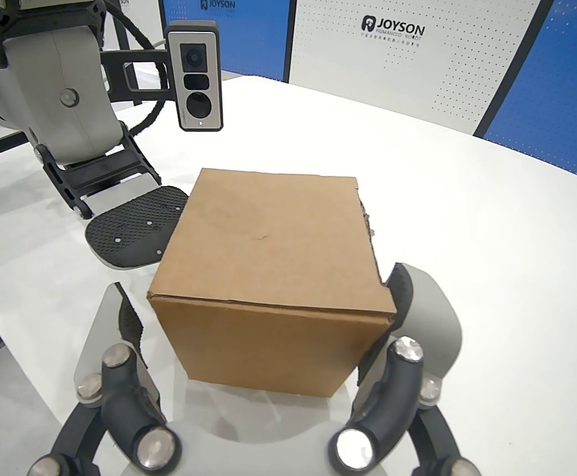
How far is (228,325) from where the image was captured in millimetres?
92

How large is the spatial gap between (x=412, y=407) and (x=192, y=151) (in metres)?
0.331

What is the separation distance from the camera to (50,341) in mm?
141

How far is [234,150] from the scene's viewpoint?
33.6 centimetres

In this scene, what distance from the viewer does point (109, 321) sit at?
8.7 cm

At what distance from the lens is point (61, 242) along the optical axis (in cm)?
19.5

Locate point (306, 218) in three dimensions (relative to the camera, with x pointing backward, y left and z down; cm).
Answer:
(-11.5, -0.7, -0.7)

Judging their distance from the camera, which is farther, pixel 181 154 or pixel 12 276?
pixel 181 154

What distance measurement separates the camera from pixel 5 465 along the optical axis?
48.7cm

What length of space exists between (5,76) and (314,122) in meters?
0.387

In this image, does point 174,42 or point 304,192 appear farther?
point 174,42

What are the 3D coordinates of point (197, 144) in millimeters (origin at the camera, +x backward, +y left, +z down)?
(-337, 118, -118)

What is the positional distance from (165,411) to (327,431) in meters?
0.108

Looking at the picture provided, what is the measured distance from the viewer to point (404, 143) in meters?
0.410

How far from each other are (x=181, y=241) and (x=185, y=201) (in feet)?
0.195

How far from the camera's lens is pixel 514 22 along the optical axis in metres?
1.307

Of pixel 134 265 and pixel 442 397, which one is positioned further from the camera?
pixel 442 397

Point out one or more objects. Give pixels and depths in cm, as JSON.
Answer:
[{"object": "carton", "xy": [269, 263], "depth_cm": 9.6}]
